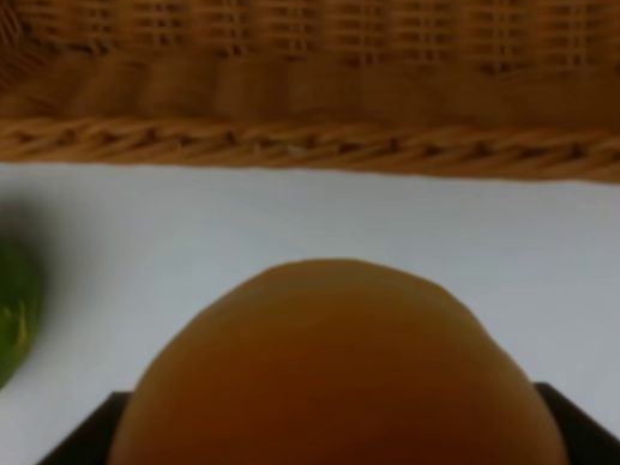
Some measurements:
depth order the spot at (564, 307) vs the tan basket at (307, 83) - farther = The spot at (564, 307).
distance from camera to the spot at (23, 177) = 284 mm.
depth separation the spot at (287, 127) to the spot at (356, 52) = 53 mm.
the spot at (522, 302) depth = 285 mm.
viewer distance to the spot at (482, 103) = 236 mm.
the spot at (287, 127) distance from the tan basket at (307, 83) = 41 mm.
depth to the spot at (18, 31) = 268 mm.
